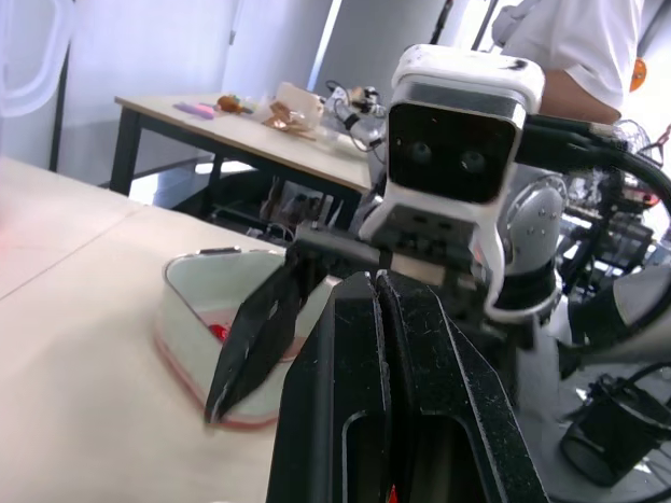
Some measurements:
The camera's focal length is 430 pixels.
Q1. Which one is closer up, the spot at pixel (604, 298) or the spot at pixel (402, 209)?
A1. The spot at pixel (402, 209)

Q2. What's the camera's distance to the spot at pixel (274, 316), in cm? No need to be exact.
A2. About 15 cm

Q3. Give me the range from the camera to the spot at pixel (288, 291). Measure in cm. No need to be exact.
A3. About 16 cm

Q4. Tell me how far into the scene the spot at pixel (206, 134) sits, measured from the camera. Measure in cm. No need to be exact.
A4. About 108 cm

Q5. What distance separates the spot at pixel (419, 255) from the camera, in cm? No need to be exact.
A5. About 16 cm

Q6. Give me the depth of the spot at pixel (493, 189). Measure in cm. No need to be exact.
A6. About 15 cm

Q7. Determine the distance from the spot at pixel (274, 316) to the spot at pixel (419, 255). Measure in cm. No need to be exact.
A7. About 6 cm

